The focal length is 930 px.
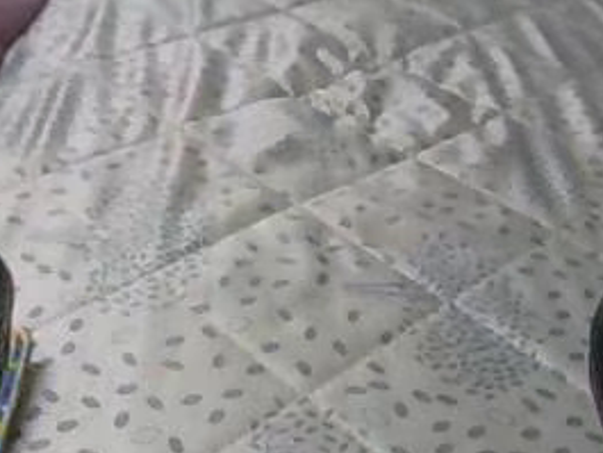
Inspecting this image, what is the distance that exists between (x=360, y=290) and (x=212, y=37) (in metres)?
0.264

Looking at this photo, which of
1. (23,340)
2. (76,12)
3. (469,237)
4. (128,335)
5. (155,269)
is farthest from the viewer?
(76,12)

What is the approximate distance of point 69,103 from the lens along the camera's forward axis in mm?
522

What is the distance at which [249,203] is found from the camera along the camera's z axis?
466mm

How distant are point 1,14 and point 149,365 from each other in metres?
0.301

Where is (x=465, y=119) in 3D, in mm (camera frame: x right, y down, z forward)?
(99, -65, 576)

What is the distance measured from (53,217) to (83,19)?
0.225m

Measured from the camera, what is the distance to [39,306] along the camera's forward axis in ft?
1.256

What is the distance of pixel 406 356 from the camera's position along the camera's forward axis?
1.282 ft

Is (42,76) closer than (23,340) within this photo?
No

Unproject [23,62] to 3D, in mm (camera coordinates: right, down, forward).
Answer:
(-168, -98, 551)

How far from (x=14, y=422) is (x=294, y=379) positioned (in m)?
0.109

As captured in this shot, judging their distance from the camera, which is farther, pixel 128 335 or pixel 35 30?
pixel 35 30

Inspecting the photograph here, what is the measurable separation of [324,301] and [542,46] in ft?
1.189

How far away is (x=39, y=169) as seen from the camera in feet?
1.525

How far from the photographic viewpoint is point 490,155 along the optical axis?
542 millimetres

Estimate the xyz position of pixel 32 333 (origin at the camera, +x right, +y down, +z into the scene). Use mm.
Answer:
(-110, 44, 370)

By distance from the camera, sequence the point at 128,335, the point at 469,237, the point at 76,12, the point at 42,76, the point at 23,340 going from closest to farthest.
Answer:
1. the point at 23,340
2. the point at 128,335
3. the point at 469,237
4. the point at 42,76
5. the point at 76,12

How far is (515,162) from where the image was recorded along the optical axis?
21.22 inches

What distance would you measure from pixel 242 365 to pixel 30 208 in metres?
0.140

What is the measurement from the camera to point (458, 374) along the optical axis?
1.268ft

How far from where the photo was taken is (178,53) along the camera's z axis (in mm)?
592

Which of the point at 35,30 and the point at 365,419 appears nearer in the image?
the point at 365,419
